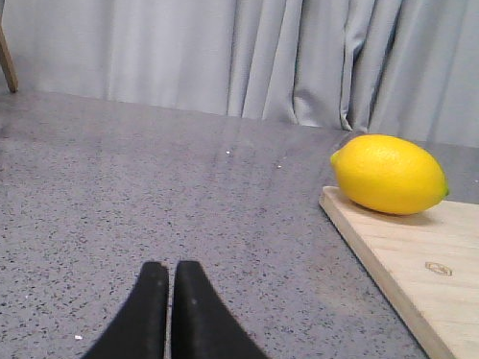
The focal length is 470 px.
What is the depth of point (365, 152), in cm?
38.9
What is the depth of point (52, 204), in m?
0.38
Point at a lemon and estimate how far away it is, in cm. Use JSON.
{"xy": [386, 174], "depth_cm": 37.5}
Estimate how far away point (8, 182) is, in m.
0.41
